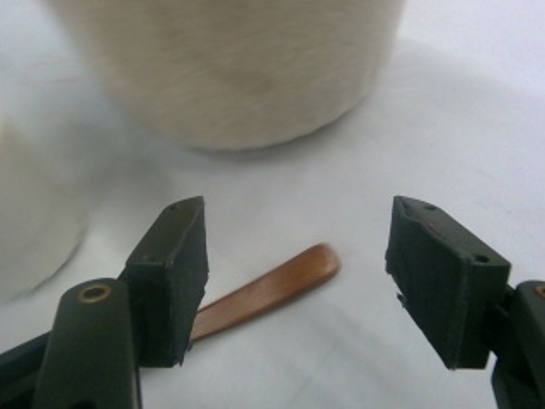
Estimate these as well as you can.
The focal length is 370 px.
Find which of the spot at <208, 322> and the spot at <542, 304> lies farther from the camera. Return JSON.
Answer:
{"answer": "spot at <208, 322>"}
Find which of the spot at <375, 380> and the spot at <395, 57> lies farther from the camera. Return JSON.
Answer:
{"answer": "spot at <395, 57>"}
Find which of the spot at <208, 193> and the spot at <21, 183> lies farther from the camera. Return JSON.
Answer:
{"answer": "spot at <208, 193>"}
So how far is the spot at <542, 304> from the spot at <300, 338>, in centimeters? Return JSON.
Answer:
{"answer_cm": 9.9}
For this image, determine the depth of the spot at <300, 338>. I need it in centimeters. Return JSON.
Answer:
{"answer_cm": 14.8}
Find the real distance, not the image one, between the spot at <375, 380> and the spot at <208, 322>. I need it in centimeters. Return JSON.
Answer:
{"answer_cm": 6.7}
